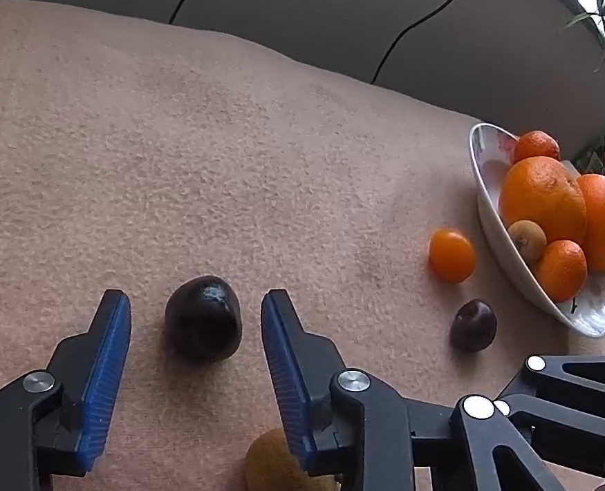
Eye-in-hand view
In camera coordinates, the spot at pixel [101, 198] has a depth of 0.141 m.
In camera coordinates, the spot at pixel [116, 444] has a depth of 0.102 m.
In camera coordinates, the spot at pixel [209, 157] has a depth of 0.178 m.
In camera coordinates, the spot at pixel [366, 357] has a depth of 0.166 m.
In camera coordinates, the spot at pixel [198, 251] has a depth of 0.152 m.
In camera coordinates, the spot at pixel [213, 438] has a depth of 0.119 m.
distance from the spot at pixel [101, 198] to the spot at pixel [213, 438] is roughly 0.093 m
